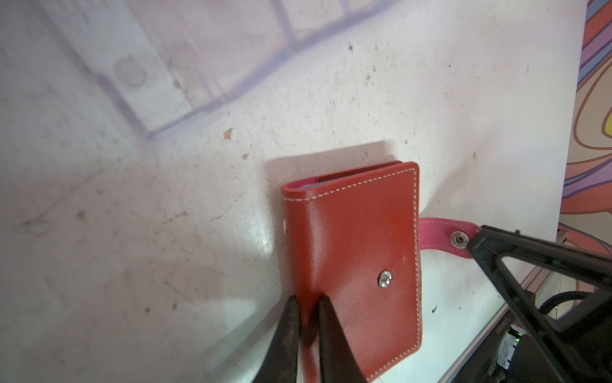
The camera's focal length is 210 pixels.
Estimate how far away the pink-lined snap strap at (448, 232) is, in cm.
12.1
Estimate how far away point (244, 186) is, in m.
0.08
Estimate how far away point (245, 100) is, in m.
0.08
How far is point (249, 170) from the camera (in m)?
0.08
